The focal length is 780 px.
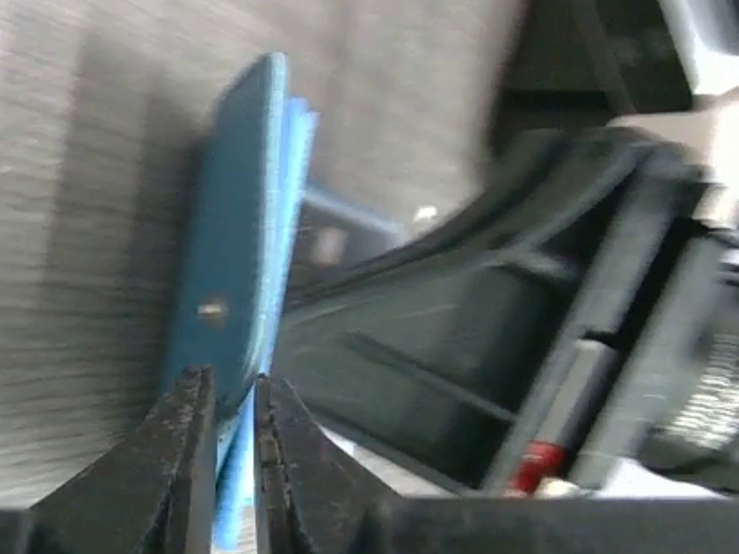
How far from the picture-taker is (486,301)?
0.20 m

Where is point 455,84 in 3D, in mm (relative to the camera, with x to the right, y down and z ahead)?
(37, -86, 360)

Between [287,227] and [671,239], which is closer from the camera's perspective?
[287,227]

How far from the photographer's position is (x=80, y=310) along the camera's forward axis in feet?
0.58

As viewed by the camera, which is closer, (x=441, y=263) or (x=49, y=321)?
(x=49, y=321)

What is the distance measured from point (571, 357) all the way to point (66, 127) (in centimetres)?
13.1

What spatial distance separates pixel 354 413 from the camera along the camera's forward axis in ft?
0.67

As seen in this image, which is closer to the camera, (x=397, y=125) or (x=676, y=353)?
(x=676, y=353)

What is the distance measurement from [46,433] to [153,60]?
9.4 centimetres

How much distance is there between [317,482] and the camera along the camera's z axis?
0.09 metres

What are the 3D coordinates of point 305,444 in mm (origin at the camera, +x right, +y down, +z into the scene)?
(-9, 22, 102)

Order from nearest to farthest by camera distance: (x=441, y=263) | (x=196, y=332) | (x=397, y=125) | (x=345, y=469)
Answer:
(x=345, y=469) → (x=196, y=332) → (x=441, y=263) → (x=397, y=125)

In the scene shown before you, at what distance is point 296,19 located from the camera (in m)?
0.24

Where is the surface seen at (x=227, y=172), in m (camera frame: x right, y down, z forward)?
(-0.032, -0.024, 0.175)

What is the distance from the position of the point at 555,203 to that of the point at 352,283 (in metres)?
0.05

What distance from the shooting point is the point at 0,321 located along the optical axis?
157 millimetres

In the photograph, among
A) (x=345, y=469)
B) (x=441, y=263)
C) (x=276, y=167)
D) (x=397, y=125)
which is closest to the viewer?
(x=345, y=469)

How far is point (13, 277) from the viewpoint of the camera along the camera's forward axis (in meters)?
0.16

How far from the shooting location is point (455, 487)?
0.670 feet

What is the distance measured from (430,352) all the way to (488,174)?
225 millimetres

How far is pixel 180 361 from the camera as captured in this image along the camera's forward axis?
18.7 centimetres

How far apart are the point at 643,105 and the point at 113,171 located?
0.511ft

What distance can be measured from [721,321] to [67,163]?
0.546 ft
